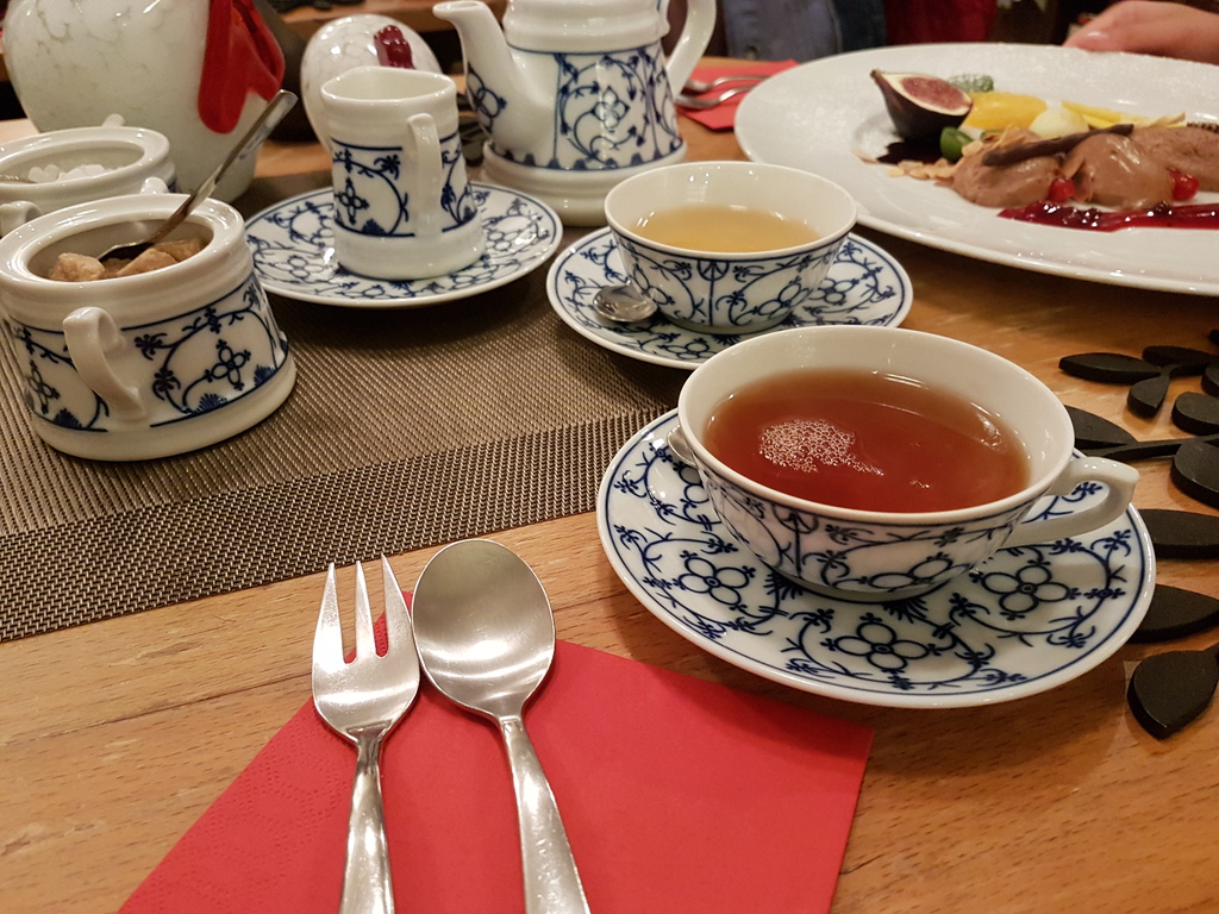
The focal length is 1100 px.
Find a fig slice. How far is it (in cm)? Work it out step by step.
Location: (921, 102)
Edge pixels: (873, 80), (964, 117)
Apparent size = √((964 - 873)² + (117 - 80)²) = 98 px
True size ≈ 5.4 cm
Depth = focal length · true size / apparent size = 1100 · 5.4 / 98 = 60.6 cm
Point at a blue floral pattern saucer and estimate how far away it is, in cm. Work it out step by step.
Location: (870, 642)
Edge pixels: (607, 553), (1129, 637)
Apparent size = √((1129 - 607)² + (637 - 553)²) = 529 px
True size ≈ 13.0 cm
Depth = focal length · true size / apparent size = 1100 · 13.0 / 529 = 27.0 cm
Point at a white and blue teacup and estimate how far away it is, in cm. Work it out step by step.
Location: (894, 534)
Edge pixels: (689, 446), (1131, 490)
Apparent size = √((1131 - 689)² + (490 - 446)²) = 444 px
True size ≈ 10.8 cm
Depth = focal length · true size / apparent size = 1100 · 10.8 / 444 = 26.8 cm
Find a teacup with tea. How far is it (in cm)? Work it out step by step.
Location: (886, 457)
Edge pixels: (681, 432), (1131, 490)
Apparent size = √((1131 - 681)² + (490 - 432)²) = 454 px
True size ≈ 11.8 cm
Depth = focal length · true size / apparent size = 1100 · 11.8 / 454 = 28.6 cm
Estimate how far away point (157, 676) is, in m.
0.273
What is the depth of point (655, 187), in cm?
42.7
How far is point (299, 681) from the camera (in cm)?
27.1
